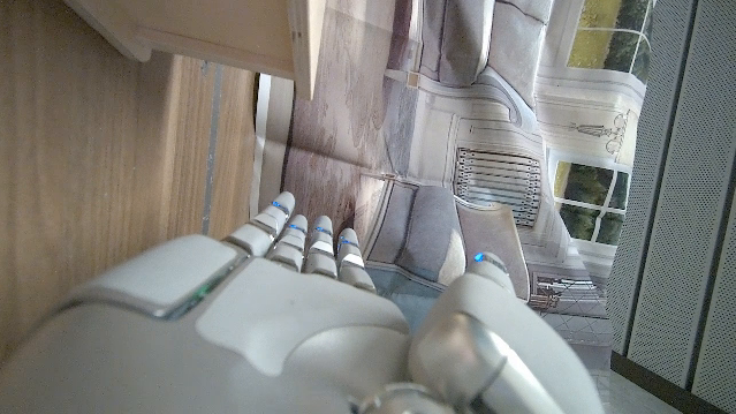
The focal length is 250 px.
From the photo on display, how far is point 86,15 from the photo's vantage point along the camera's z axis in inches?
4.60

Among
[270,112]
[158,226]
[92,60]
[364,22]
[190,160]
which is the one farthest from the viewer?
[364,22]

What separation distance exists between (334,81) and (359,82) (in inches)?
1.97

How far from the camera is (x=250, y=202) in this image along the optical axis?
0.456 metres

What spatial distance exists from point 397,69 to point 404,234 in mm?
300

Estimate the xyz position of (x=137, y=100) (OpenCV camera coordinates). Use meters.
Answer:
(-0.149, -0.063, 0.163)

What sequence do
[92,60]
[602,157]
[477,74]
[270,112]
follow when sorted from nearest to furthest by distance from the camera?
[92,60] → [270,112] → [477,74] → [602,157]

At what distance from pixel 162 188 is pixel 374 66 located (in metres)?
0.417

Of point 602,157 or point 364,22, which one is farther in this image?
point 602,157

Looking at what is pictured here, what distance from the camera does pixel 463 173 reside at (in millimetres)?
564

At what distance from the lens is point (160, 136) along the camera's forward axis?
191mm

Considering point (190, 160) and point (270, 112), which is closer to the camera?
point (190, 160)

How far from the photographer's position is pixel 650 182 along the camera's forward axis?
115.0cm

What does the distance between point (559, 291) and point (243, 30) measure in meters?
0.705

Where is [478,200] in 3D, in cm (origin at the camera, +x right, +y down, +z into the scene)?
(24.2, -1.3, 56.5)

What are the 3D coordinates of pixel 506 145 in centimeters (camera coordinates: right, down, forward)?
(29.1, -11.9, 54.9)

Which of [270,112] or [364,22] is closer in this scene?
[270,112]

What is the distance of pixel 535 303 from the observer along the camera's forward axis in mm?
566

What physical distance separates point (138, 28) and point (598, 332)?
3.049ft

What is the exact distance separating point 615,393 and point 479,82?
1.286m

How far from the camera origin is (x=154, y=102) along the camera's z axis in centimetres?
17.9

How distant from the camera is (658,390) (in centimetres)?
104.2

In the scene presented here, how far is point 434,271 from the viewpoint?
1.667ft
